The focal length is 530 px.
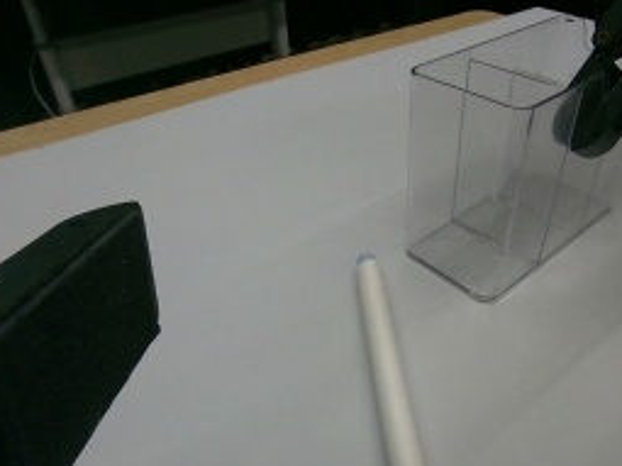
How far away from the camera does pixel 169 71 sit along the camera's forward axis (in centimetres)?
194.6

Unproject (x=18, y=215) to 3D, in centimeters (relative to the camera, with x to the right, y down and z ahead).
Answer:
(-18.3, -1.0, 35.1)

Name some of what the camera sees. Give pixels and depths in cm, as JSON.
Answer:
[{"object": "white pen", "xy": [393, 394], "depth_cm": 20.4}]

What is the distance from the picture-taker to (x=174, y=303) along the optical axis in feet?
0.90

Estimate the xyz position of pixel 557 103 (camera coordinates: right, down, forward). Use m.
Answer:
(0.102, -0.054, 0.210)

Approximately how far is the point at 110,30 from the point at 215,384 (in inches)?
68.47

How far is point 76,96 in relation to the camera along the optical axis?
1.81 metres

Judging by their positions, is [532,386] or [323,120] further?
[323,120]

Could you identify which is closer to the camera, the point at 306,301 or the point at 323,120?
the point at 306,301

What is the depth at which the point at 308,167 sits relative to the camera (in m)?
0.38

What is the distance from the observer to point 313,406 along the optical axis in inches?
8.46

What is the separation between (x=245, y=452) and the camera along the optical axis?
201 millimetres

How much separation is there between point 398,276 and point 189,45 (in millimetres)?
1745

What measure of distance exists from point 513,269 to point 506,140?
80mm

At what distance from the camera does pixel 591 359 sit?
0.719ft

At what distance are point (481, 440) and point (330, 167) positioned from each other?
0.23 m

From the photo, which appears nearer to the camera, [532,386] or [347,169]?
[532,386]

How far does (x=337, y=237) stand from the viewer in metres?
0.31
